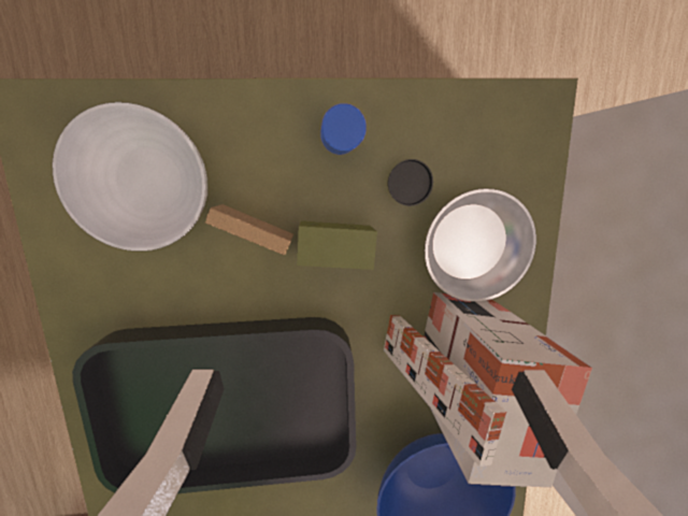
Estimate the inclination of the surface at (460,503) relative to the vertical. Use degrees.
46 deg.
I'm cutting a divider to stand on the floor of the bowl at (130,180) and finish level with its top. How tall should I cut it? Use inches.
1.5 inches.
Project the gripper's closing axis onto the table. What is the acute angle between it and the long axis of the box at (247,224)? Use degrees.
24 deg.
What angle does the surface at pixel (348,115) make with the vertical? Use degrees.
90 deg.
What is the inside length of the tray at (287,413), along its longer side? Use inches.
11.3 inches.
